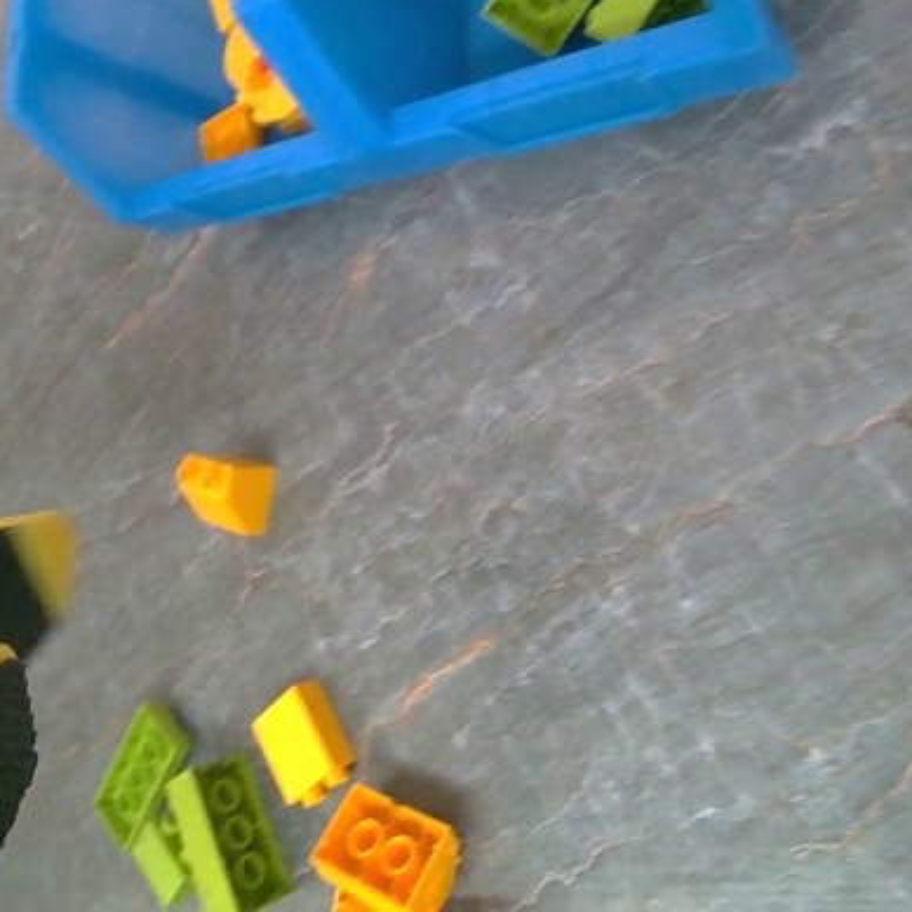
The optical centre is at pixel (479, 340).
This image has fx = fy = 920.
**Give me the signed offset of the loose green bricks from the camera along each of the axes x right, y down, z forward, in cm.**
(-12.5, 20.1, 39.1)

